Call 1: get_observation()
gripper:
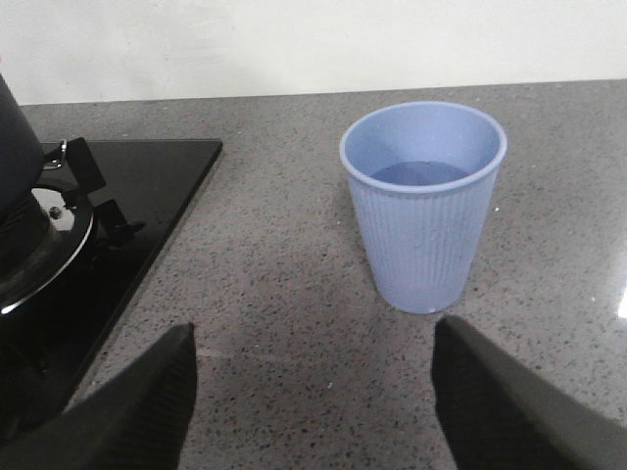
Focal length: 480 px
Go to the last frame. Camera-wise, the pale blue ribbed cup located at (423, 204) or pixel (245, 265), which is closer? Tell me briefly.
The pale blue ribbed cup located at (423, 204) sits closer.

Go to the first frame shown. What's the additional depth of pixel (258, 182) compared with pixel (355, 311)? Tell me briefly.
By about 4.9 inches.

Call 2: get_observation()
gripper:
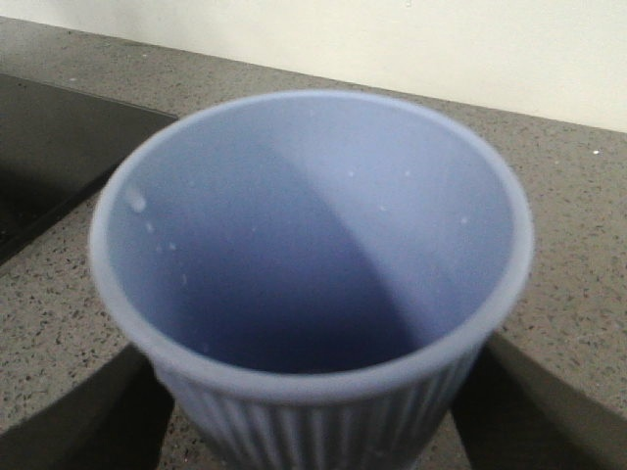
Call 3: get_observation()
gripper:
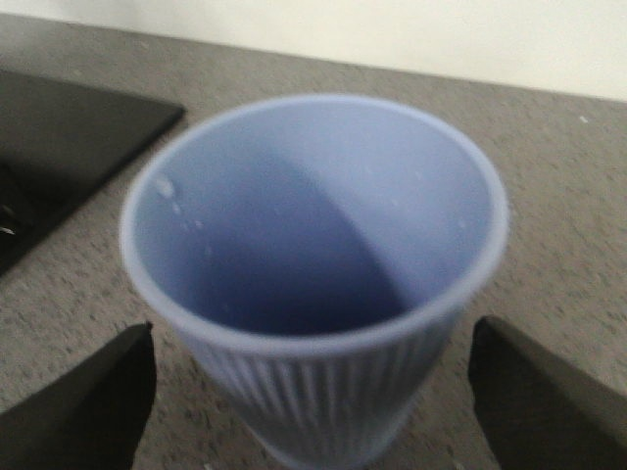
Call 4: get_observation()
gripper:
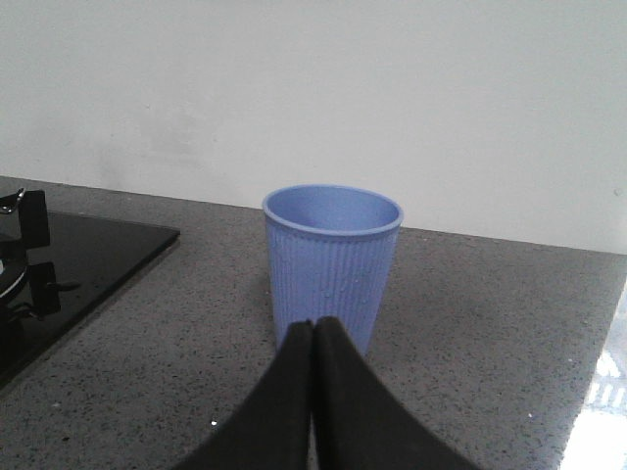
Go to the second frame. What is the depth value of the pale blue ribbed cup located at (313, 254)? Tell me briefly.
The depth is 5.7 inches.

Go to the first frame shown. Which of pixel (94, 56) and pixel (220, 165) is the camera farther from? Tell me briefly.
That would be pixel (94, 56).

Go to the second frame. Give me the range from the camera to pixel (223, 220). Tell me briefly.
5.0 inches from the camera.

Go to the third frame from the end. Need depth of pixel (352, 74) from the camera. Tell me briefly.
I'd say 14.7 inches.

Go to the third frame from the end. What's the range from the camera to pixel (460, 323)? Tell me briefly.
Close to 4.2 inches.

